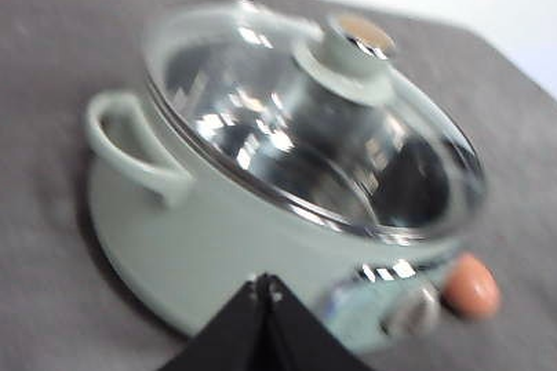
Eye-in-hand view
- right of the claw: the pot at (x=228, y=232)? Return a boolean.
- False
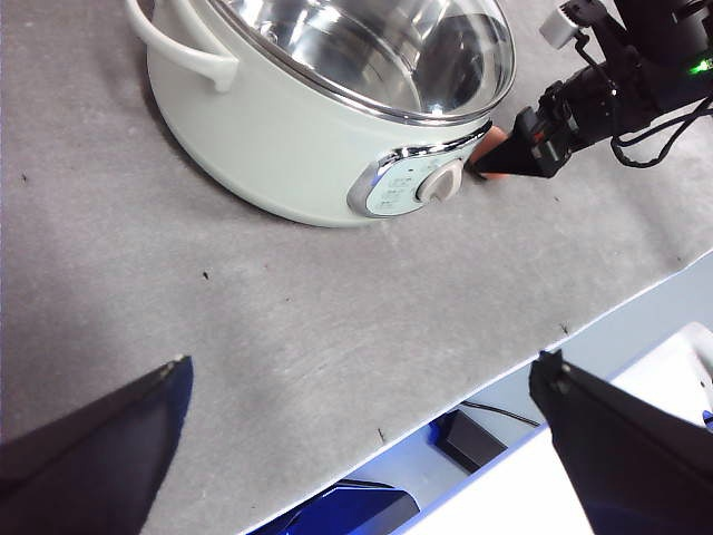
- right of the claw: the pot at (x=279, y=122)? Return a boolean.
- False
